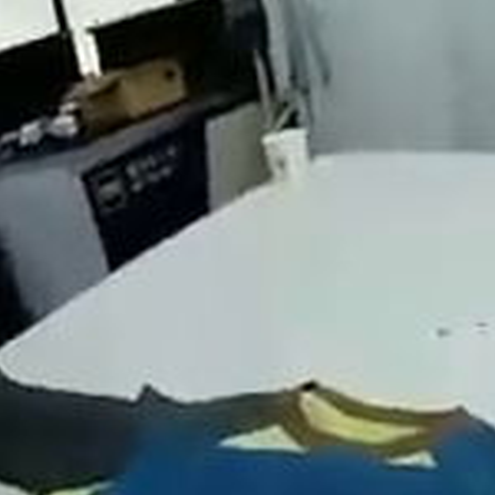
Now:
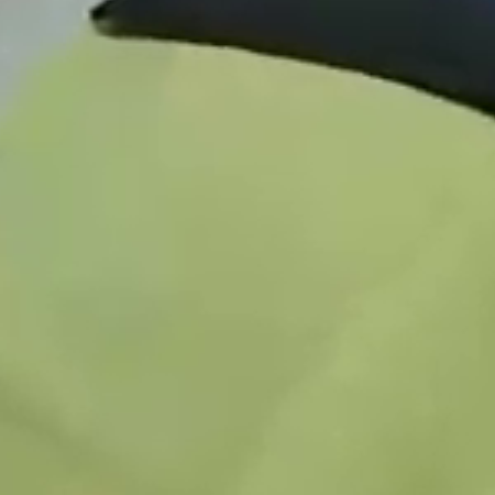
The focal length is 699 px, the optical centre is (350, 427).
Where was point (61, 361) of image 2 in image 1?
out of view
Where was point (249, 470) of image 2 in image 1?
out of view
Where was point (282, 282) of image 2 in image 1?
out of view
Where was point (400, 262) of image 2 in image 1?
out of view
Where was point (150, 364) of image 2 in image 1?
out of view
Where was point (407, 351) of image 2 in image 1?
out of view
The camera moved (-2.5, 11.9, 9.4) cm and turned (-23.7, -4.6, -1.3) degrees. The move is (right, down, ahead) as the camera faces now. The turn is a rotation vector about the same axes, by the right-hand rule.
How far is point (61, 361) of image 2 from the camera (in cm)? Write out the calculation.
Match in image 1: out of view, so can't triangulate
Depth by eye ≈ 21.6 cm
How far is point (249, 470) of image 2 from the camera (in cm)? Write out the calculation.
Match in image 1: out of view, so can't triangulate
Depth by eye ≈ 18.0 cm
